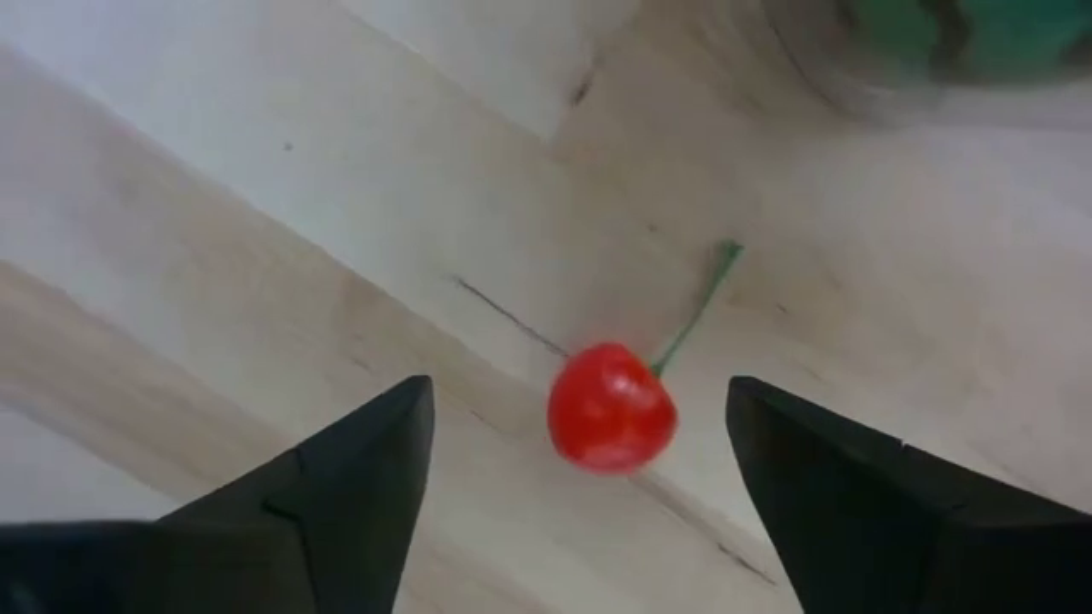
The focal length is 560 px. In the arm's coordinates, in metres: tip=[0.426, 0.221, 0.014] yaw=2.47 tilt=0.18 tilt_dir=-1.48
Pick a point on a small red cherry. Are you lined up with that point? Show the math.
Small red cherry: at (609, 406)
Spot straight below the gripper: (599, 401)
Gap right in the image ≈ 0.002 m
Gap up in the image ≈ 0.000 m
Image right, in the arm's axes = (cos(yaw), sin(yaw)) = (cos(2.47), sin(2.47)) = (-0.783, 0.622)
Image up, in the arm's axes = (-sin(yaw), cos(yaw)) = (-0.622, -0.783)
Move = gap right * image right + gap up * image up = 0.002 * (-0.783, 0.622) + 0.000 * (-0.622, -0.783) = (-0.002, 0.001) m
Target = tip + move = (0.426, 0.221) + (-0.002, 0.001) = (0.424, 0.222) m
Length of the move = sqrt((-0.002)^2 + 0.001^2) = 0.002 m
Lined up (within 0.02 m)? 0.002 < 0.02, so yes
